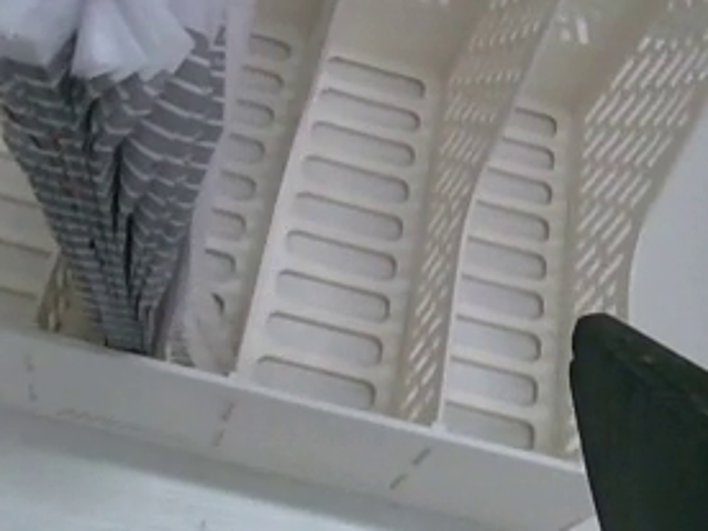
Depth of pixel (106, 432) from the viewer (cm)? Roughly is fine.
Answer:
The depth is 45 centimetres.
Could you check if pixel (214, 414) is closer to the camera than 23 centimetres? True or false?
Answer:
false
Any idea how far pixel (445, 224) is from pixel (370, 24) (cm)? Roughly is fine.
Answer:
Close to 13 centimetres.
